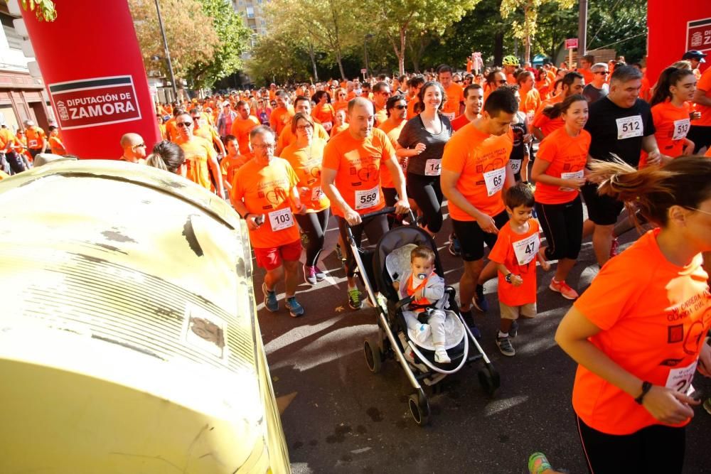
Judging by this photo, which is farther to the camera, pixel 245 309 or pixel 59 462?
pixel 245 309

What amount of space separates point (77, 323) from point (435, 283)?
7.87 ft

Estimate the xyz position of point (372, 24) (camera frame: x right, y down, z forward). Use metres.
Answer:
(1.09, -13.88, 29.53)

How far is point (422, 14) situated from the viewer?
24.6 metres

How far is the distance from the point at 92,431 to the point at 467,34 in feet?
153

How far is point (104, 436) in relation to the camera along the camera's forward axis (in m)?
1.03

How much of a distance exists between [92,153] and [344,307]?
11.6 feet

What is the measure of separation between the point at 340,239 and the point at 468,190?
202cm

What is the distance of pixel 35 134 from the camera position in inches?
526

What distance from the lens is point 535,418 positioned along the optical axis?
2.91 m

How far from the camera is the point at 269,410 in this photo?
5.44ft

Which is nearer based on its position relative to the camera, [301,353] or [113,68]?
[301,353]

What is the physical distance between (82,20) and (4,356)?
17.3ft

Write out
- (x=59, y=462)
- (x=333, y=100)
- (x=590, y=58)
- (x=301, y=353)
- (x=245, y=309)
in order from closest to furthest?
(x=59, y=462) < (x=245, y=309) < (x=301, y=353) < (x=590, y=58) < (x=333, y=100)

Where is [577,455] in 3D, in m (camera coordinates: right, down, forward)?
(1.28, 1.25, 2.60)

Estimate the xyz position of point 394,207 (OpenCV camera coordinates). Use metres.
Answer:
(0.33, -0.25, 3.82)

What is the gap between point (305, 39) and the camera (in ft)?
146

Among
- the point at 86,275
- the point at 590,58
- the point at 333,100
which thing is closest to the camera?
the point at 86,275

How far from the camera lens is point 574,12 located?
35.7 metres

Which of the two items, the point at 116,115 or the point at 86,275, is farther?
the point at 116,115

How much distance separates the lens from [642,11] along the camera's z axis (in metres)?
33.6

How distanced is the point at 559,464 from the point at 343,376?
1.60 metres

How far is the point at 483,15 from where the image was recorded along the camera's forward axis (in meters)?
40.2
